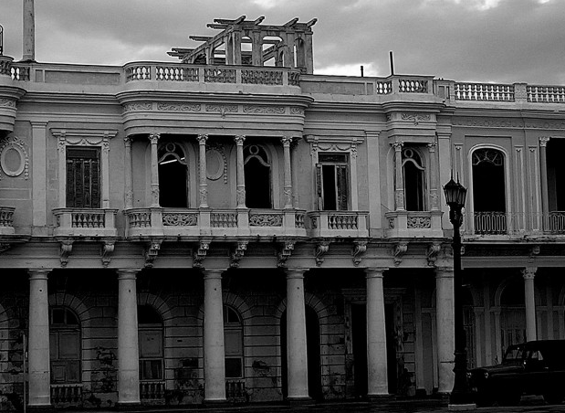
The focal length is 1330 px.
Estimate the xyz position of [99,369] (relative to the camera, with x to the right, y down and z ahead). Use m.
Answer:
(-5.92, 5.28, 42.98)

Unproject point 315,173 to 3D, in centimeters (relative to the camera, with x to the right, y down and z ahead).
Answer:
(110, -112, 4458)

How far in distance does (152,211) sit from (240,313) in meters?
5.85

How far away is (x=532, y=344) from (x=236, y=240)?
10.1 m

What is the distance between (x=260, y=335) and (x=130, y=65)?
10232mm

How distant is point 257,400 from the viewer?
44433mm

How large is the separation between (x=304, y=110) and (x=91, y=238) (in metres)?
8.36

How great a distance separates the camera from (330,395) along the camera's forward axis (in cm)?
4548

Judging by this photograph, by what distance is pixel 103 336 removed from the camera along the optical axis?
43.2 meters

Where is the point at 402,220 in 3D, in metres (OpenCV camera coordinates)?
(4.04, 0.47, 44.74)

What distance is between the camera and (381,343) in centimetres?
4407

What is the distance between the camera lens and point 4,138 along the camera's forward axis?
4080 centimetres

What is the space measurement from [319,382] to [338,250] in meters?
4.80

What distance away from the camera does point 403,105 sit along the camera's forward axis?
44.9 m

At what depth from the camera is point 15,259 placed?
40.6 m

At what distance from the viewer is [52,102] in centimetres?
4154

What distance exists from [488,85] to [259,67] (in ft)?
30.0

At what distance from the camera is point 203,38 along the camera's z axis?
1952 inches
